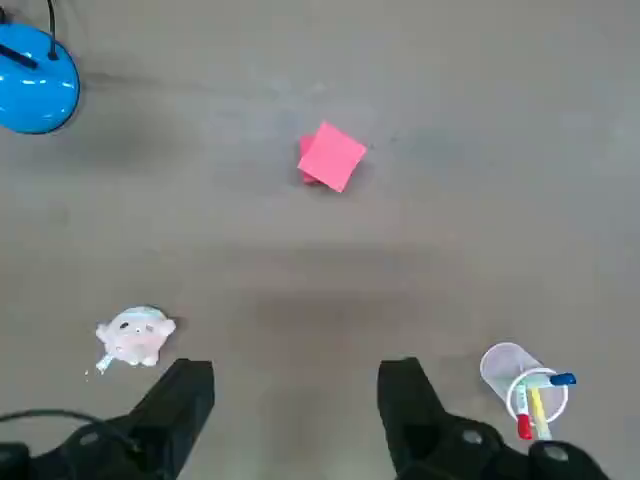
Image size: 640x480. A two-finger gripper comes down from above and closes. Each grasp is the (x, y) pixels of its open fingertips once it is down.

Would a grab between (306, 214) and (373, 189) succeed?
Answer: No

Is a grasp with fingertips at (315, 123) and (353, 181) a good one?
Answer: Yes

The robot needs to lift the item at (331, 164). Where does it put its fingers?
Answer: [[302, 141], [357, 175]]

